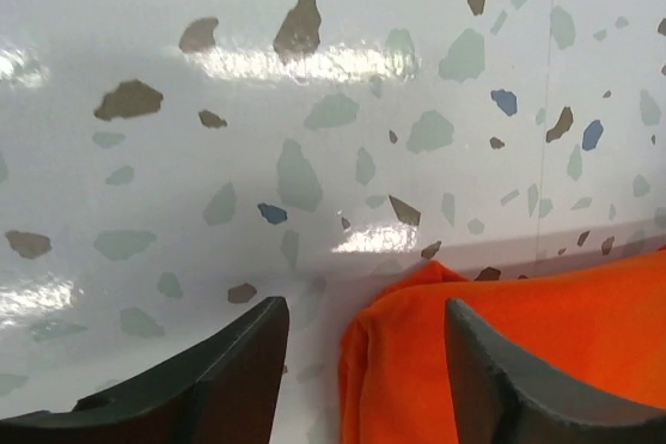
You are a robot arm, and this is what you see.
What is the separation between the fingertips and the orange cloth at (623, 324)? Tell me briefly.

The straight-line distance between the gripper tips and the orange cloth at (623, 324) is 13.9 centimeters.

